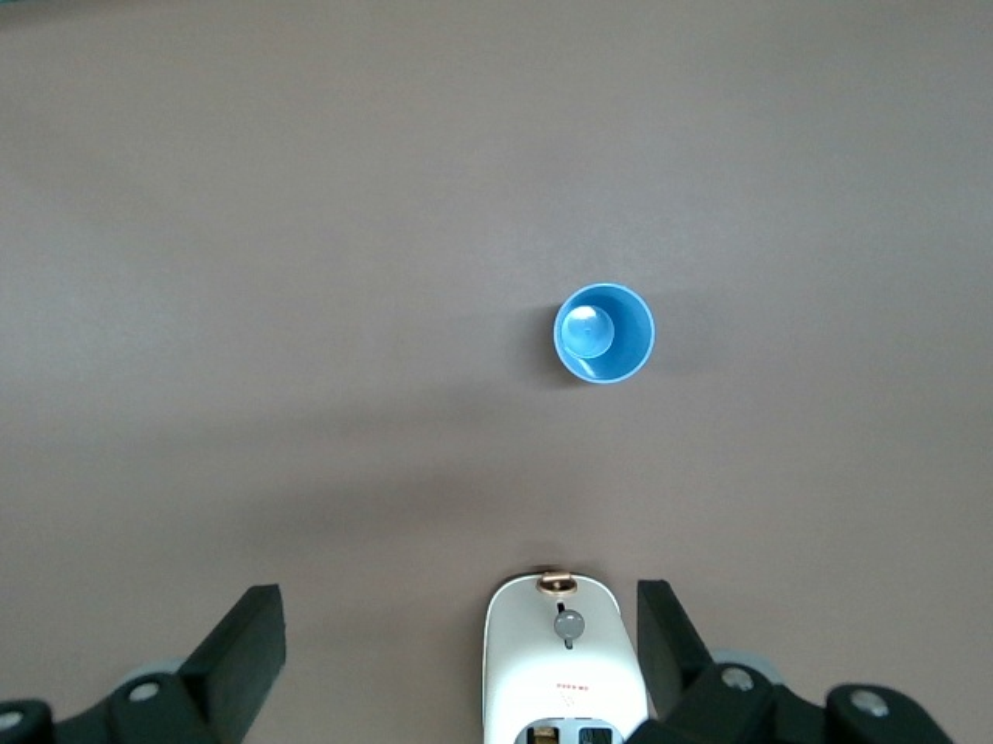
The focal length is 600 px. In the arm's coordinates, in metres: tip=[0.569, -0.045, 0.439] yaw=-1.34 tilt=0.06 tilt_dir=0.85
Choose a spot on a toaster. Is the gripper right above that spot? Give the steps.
Toaster: pixel (562, 668)
Going straight down, the gripper lands at: (501, 403)
Offset right in the picture ≈ 0.048 m
Offset up in the picture ≈ -0.192 m
Picture right, in the arm's axes = (cos(yaw), sin(yaw)) = (cos(-1.34), sin(-1.34)) = (0.229, -0.973)
Picture up, in the arm's axes = (-sin(yaw), cos(yaw)) = (0.973, 0.229)
Move = offset right · picture right + offset up · picture up = 0.048 · (0.229, -0.973) + (-0.192) · (0.973, 0.229) = (-0.176, -0.091) m
Goal = tip + move = (0.569, -0.045) + (-0.176, -0.091) = (0.393, -0.136) m
Distance to move = √((-0.176)² + (-0.091)²) = 0.198 m
Lined up (within 0.02 m)? 0.198 ≥ 0.02, so no
